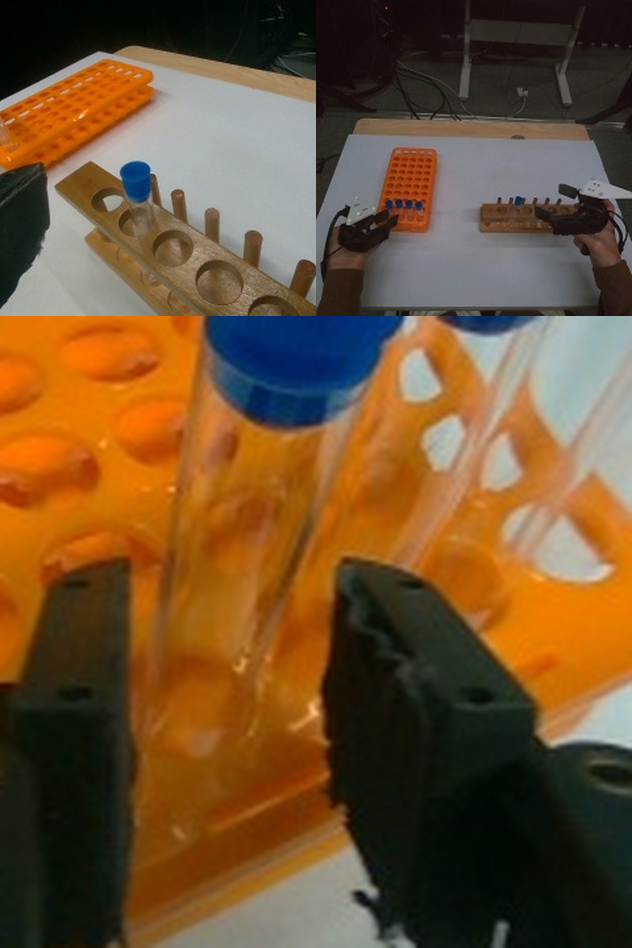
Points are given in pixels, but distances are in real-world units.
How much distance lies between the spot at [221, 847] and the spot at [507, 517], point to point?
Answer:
6.0 cm
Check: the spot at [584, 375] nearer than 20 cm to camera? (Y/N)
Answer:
Y
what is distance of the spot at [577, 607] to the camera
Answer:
13.9 cm
